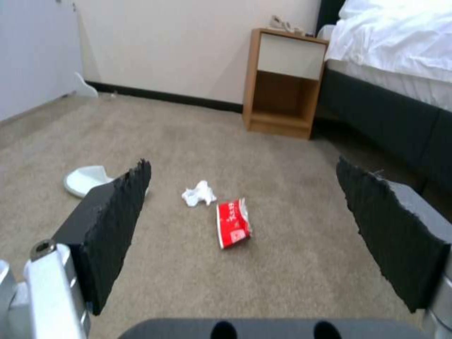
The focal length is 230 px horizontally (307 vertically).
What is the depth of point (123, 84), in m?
1.566
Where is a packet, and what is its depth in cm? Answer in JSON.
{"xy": [232, 224], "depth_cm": 64.7}
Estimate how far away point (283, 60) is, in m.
1.261
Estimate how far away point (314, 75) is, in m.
1.290
